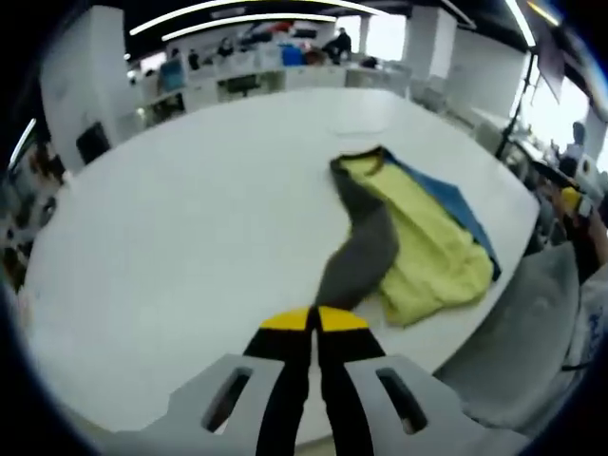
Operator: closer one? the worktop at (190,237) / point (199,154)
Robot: worktop at (190,237)
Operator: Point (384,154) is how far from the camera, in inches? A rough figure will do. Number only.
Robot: 18
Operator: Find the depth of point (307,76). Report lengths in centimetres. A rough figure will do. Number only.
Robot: 195
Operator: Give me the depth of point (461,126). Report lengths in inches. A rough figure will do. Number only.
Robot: 125
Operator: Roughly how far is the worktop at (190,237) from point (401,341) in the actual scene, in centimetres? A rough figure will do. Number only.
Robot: 37
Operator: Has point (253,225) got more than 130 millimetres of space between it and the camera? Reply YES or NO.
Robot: YES
